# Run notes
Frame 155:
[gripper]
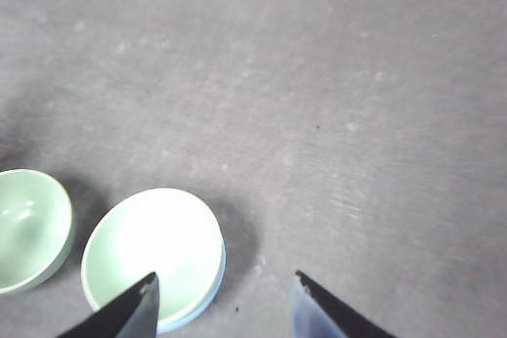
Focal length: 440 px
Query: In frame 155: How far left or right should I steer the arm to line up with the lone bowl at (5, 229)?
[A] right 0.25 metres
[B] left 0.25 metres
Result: B
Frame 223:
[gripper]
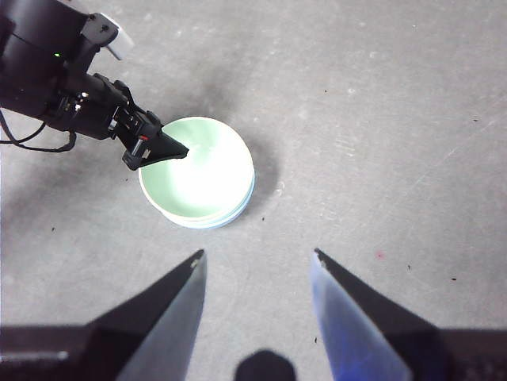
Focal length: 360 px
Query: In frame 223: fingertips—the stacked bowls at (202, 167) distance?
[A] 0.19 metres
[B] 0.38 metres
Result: B
